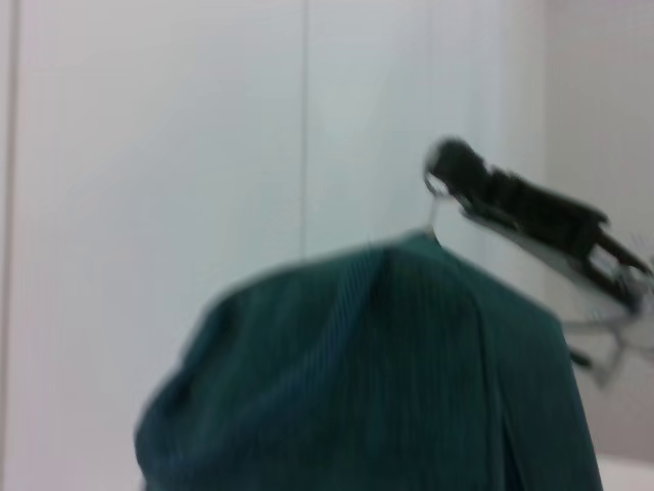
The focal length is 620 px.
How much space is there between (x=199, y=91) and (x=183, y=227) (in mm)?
134

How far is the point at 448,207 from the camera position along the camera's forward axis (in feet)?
3.51

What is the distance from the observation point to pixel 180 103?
585 millimetres

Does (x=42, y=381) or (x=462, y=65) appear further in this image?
(x=462, y=65)

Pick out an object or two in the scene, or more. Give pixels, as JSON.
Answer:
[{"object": "bag", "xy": [377, 377]}]

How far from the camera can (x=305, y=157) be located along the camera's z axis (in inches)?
29.29

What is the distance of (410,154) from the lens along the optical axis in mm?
960

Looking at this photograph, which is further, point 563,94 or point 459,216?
point 563,94

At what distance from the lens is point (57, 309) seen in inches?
19.17

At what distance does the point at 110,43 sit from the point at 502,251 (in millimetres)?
950

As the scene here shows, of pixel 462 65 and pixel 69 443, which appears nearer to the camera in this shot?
pixel 69 443

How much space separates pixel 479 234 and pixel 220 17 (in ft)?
2.36

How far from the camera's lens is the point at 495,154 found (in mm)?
1250

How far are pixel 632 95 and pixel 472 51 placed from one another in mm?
540

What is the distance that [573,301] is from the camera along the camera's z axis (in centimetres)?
151.2

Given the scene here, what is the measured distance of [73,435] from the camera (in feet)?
1.65

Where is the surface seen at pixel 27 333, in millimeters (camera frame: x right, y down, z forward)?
(-218, 64, 467)

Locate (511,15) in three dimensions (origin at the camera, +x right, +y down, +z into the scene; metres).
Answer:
(0.405, -0.493, 1.333)
